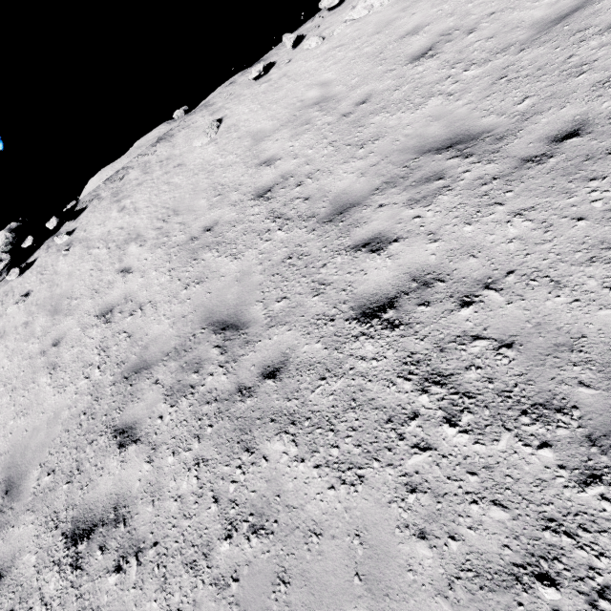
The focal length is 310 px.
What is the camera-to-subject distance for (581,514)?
1660 mm

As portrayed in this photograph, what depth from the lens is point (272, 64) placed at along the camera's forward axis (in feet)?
34.4

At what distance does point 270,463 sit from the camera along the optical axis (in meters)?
2.81

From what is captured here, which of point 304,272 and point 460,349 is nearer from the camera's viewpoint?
point 460,349

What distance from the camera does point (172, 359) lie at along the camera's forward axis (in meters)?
4.65

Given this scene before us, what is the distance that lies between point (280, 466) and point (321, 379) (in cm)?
87

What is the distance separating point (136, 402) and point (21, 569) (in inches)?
80.9

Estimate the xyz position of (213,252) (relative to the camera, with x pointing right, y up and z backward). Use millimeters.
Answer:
(-1791, 1030, -5938)

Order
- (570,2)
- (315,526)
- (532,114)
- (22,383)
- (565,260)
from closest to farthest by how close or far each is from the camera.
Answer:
1. (315,526)
2. (565,260)
3. (532,114)
4. (570,2)
5. (22,383)

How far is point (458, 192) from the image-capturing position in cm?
365

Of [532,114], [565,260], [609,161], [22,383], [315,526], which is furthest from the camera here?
[22,383]

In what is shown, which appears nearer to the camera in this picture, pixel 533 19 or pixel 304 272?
pixel 304 272

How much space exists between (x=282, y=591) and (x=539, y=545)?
5.54 feet

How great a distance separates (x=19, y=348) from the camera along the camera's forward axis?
714 centimetres

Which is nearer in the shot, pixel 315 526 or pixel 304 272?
pixel 315 526

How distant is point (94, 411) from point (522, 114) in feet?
24.3

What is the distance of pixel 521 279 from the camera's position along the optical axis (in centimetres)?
262

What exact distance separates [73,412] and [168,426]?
2.53 m

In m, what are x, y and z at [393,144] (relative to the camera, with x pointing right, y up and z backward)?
(1.49, 2.72, -5.16)

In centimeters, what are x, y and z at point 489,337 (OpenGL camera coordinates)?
(150, -26, -249)

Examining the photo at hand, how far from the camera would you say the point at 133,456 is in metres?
3.74

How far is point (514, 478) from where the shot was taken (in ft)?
6.23

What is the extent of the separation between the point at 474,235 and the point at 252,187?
4.90 metres
